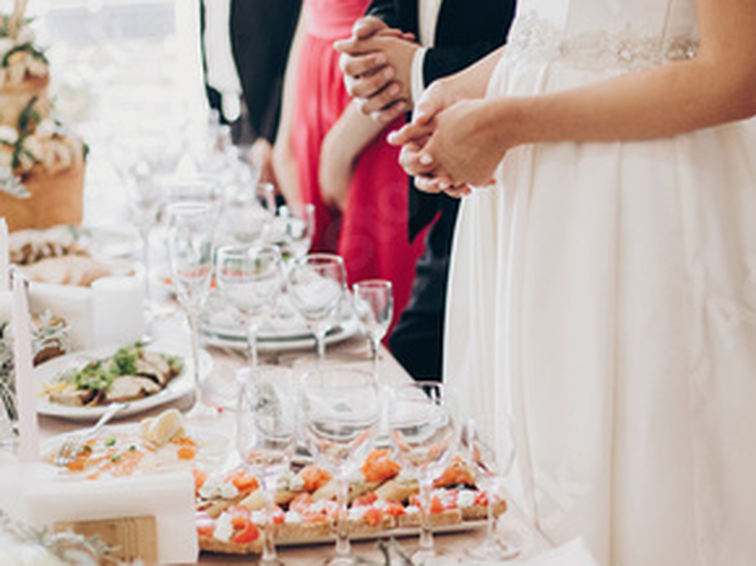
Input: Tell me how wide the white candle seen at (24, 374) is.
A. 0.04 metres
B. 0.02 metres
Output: B
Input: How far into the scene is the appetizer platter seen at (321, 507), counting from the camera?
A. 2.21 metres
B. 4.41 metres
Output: A
